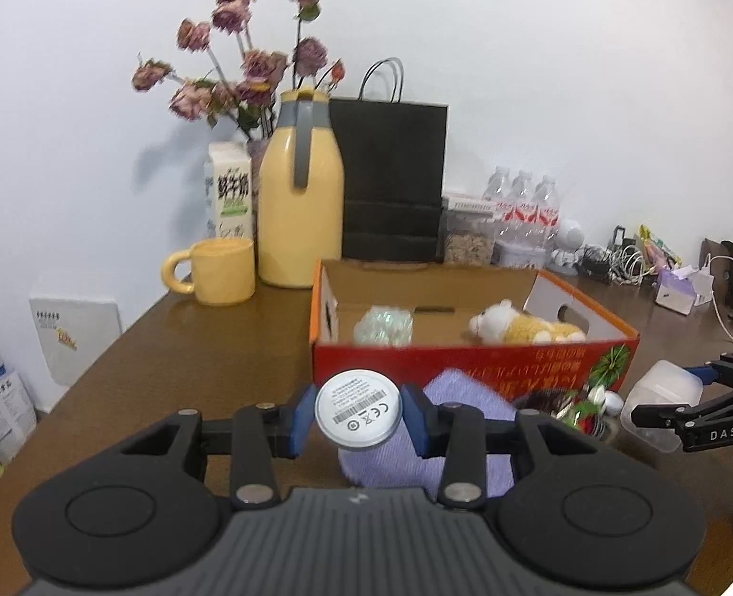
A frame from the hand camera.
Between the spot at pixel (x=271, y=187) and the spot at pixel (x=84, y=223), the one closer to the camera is the spot at pixel (x=271, y=187).
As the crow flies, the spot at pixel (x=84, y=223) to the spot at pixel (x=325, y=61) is 765 mm.
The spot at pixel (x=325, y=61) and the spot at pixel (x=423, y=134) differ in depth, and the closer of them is the spot at pixel (x=325, y=61).
